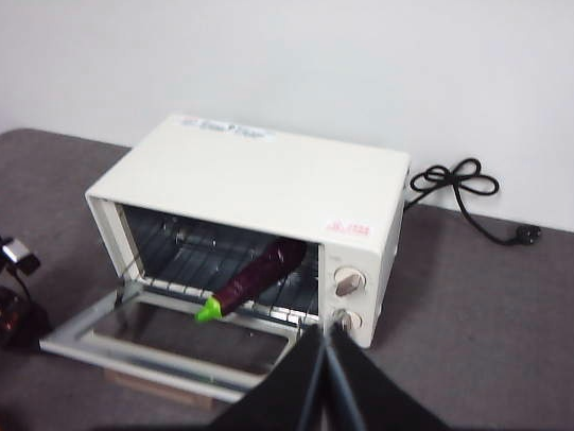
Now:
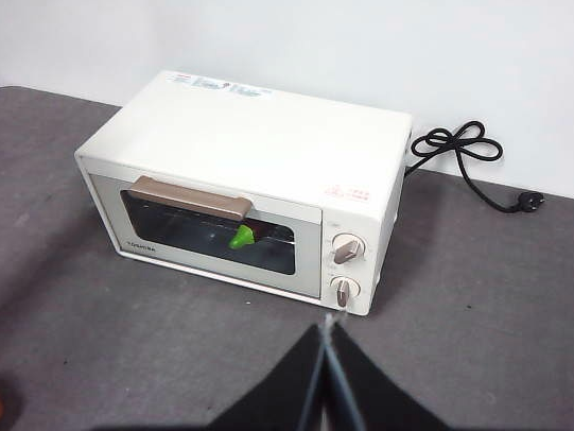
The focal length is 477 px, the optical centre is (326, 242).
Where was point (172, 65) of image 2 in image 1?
[179, 107]
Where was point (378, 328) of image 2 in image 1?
[380, 360]
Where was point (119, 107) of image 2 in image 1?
[128, 148]
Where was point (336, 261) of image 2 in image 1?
[338, 294]
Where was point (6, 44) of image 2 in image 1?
[20, 88]
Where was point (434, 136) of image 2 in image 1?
[432, 172]
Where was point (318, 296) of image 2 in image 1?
hidden
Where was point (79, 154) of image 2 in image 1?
[89, 194]
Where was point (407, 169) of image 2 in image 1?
[407, 204]
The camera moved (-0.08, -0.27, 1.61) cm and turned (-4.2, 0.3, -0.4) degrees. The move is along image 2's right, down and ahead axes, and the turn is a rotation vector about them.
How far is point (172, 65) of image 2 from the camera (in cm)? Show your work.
In image 1: (179, 107)
Lens distortion: small
Corrected for the turn = (179, 107) rotated by (4.2, -0.3, 0.4) degrees = (174, 67)
Parallax in x = 174 - 172 = 2 px, too small to triangulate
Estimated depth: about 88.3 cm
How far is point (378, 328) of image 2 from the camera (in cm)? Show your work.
In image 1: (380, 360)
Lens distortion: small
Corrected for the turn = (380, 360) rotated by (4.2, -0.3, 0.4) degrees = (376, 324)
Parallax in y = 324 - 328 = -4 px, too small to triangulate
Estimated depth: about 63.6 cm
